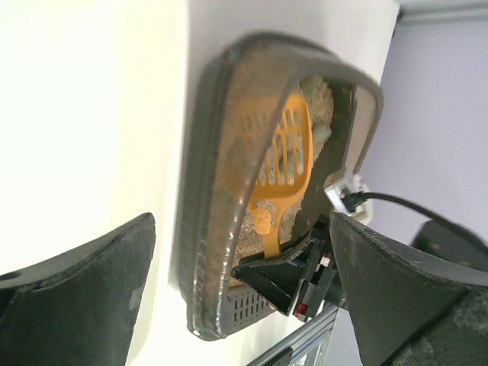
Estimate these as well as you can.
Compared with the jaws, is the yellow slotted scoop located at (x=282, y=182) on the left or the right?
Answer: For the yellow slotted scoop located at (x=282, y=182), it's right.
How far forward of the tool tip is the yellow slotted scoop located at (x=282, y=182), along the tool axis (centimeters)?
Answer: Approximately 11.7 cm.
